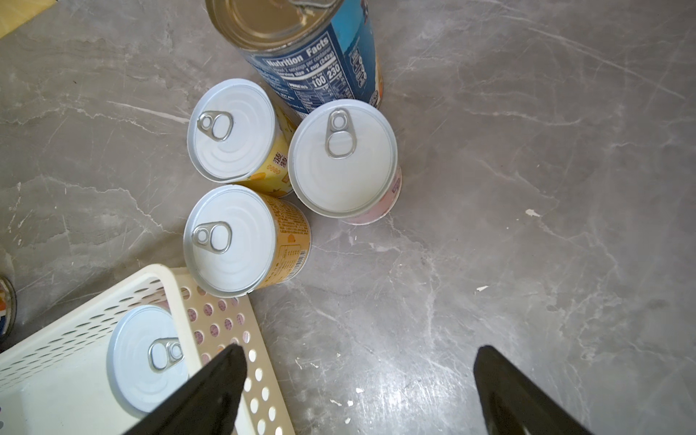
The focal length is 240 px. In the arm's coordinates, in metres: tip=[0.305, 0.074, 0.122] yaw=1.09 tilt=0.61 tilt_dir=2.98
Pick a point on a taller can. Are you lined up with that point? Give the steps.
Taller can: pixel (313, 49)
Spot straight below the gripper: (385, 299)
Offset right in the image ≈ -0.027 m
Offset up in the image ≈ 0.136 m
Image right, in the arm's axes = (cos(yaw), sin(yaw)) = (cos(1.09), sin(1.09)) = (0.462, 0.887)
Image up, in the arm's axes = (-sin(yaw), cos(yaw)) = (-0.887, 0.462)
Move = offset right · image right + offset up · image up = -0.027 · (0.462, 0.887) + 0.136 · (-0.887, 0.462) = (-0.133, 0.039) m
New position = tip + move = (0.305, 0.074) + (-0.133, 0.039) = (0.172, 0.113) m
Distance to move = √((-0.133)² + 0.039²) = 0.139 m
Lined up (within 0.02 m)? 0.139 ≥ 0.02, so no
